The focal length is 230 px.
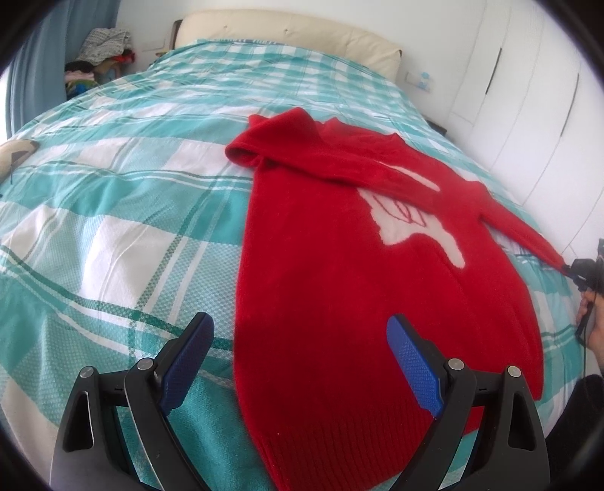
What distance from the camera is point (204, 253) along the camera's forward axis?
0.16 metres

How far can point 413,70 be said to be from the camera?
1274 millimetres

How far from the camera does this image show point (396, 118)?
26.93 inches

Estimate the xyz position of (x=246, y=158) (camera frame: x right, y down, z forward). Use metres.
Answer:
(-0.061, -0.107, 0.250)

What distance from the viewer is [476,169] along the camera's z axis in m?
0.48

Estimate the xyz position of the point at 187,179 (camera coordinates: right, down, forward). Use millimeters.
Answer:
(-119, -76, 221)

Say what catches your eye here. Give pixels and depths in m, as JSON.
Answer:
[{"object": "bed", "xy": [113, 189], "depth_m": 0.181}]

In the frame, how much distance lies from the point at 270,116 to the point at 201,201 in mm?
270

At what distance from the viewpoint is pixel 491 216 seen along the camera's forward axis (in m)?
0.29

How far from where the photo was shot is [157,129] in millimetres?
277

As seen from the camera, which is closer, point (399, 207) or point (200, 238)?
point (200, 238)

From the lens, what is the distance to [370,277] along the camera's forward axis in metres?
0.16

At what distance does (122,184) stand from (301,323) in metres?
0.23

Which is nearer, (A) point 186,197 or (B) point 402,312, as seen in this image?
(B) point 402,312

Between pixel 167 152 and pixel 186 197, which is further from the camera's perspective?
pixel 167 152

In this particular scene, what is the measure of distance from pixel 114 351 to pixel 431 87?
2251 millimetres

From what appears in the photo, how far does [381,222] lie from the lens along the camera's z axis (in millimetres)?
214

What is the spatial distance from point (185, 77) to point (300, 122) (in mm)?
831
